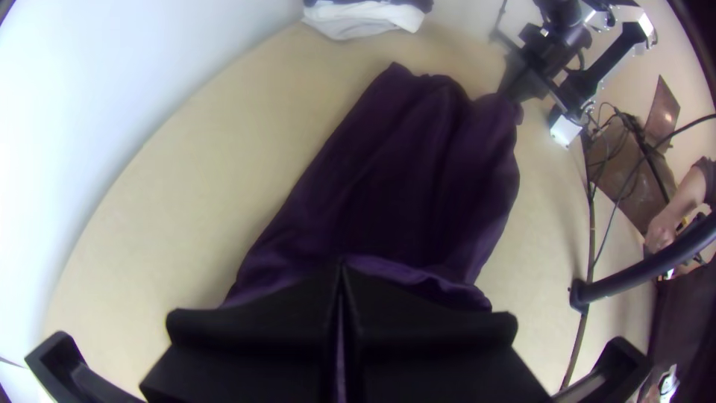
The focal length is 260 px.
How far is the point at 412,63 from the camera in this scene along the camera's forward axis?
445 millimetres

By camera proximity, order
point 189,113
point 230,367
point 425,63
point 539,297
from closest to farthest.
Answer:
point 230,367 < point 539,297 < point 189,113 < point 425,63

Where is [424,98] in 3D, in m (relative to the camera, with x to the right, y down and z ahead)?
(0.123, -0.158, 0.339)

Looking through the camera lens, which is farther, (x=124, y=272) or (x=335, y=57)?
(x=335, y=57)

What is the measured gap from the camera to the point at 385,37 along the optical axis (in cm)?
49.7

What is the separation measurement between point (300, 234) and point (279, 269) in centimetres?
4.3

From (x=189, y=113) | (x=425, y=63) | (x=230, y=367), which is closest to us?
(x=230, y=367)

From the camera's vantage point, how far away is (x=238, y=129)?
0.361 metres

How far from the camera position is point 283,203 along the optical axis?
30.2cm

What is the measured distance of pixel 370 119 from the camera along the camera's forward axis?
1.112ft

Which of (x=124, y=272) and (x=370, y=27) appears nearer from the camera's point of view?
(x=124, y=272)

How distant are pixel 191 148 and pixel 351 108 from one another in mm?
255

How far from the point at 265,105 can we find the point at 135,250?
300mm

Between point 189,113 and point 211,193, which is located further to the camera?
point 189,113

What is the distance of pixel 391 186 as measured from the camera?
0.947ft

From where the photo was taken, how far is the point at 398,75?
1.195 feet

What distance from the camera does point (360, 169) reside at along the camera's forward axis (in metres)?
0.300

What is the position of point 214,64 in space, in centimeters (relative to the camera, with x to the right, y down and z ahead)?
(-35.7, -40.3, 58.8)

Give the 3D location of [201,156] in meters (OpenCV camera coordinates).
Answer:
(-0.207, -0.075, 0.339)

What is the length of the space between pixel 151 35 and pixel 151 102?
6.90 inches

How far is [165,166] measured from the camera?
33.4 centimetres

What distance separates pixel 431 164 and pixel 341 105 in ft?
0.573

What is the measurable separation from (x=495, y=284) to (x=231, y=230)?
12.60 inches
